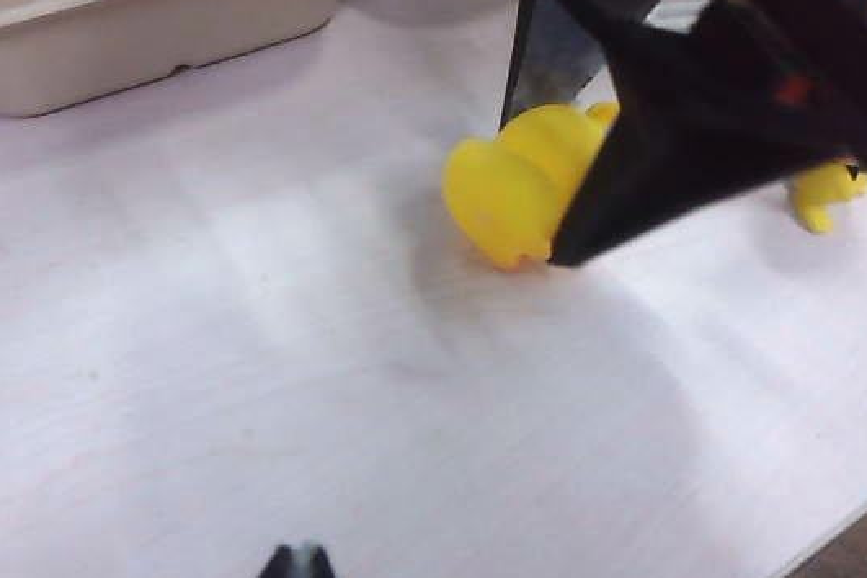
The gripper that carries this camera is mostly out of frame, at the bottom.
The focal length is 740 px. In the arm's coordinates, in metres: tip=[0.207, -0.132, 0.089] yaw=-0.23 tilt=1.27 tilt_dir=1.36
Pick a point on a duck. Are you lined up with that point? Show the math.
Duck: at (506, 191)
Spot straight below the gripper: below the image
Gap right in the image ≈ 0.041 m
Gap up in the image ≈ 0.118 m
Image right, in the arm's axes = (cos(yaw), sin(yaw)) = (cos(-0.23), sin(-0.23)) = (0.974, -0.228)
Image up, in the arm's axes = (-sin(yaw), cos(yaw)) = (0.228, 0.974)
Move = gap right × image right + gap up × image up = 0.041 × (0.974, -0.228) + 0.118 × (0.228, 0.974) = (0.067, 0.106) m
Goal = tip + move = (0.207, -0.132) + (0.067, 0.106) = (0.274, -0.026) m
Distance to move = √(0.067² + 0.106²) = 0.125 m
Lined up (within 0.02 m)? 0.125 ≥ 0.02, so no
